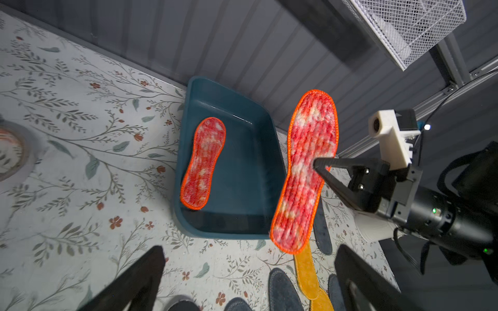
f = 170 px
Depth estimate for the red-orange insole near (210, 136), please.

0.418 meters.

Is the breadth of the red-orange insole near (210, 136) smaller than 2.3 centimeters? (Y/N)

N.

